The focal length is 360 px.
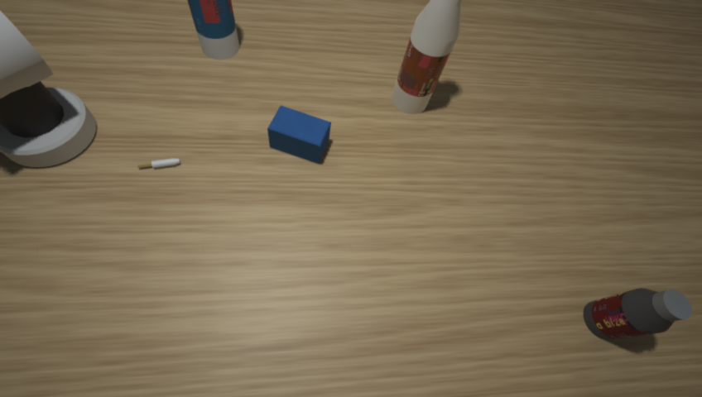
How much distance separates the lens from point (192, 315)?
1.305 ft

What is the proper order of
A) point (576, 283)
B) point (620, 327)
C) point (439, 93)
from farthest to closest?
point (439, 93)
point (576, 283)
point (620, 327)

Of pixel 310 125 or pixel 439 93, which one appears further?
pixel 439 93

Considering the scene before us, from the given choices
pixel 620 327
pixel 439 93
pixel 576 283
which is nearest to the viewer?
pixel 620 327

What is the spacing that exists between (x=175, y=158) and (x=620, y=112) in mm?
745

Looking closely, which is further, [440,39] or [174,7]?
[174,7]

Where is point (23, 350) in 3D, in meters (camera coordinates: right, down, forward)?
(-0.333, 0.155, 0.363)

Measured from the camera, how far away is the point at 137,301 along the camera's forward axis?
0.397 m

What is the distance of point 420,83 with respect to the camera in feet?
1.695

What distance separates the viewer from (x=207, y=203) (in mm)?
461

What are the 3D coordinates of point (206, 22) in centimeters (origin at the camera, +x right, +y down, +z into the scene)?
(-21.0, -25.5, 51.8)

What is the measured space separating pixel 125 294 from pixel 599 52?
2.977 ft

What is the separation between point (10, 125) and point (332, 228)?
0.393m

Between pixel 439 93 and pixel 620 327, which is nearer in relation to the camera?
pixel 620 327

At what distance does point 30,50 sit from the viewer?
364mm

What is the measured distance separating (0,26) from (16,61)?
3.3cm

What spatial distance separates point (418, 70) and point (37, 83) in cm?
46.6

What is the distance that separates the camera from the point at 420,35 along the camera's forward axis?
1.507 ft

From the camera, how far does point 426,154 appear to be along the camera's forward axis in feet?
1.780

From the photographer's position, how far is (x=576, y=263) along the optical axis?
1.605ft

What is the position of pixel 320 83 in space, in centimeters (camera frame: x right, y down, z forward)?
(-4.9, -18.8, 58.2)

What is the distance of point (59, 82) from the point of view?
0.518 m

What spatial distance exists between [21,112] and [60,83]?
14.4 centimetres
